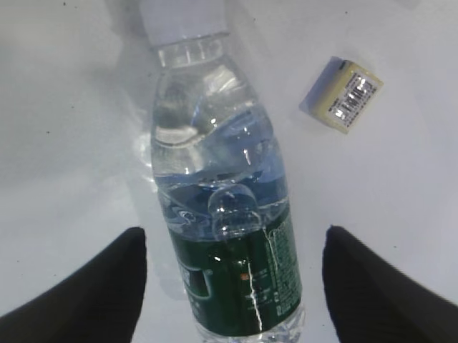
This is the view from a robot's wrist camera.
How far apart sideways are the gripper tips and the yellow eraser, and in what direction? -> right by 5.4 centimeters
For the fingertips to meet the bottle, what sideways, vertical and forward/back shift is required? -> left by 0.5 centimeters, up by 1.3 centimeters, forward by 2.6 centimeters
From the end effector's own viewpoint, up or down to point at the yellow eraser? -> up
